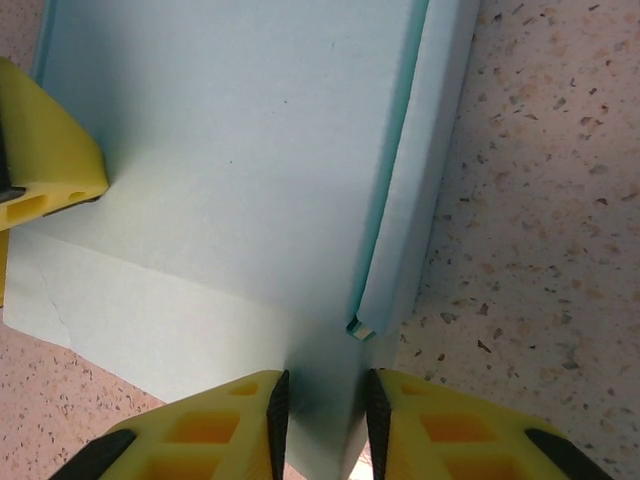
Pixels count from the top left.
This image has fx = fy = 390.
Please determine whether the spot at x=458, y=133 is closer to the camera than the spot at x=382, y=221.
no
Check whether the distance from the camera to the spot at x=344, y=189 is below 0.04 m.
no
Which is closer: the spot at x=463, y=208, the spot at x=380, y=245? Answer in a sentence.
The spot at x=380, y=245 sits closer.
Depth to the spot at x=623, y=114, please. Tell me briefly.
About 0.098 m.
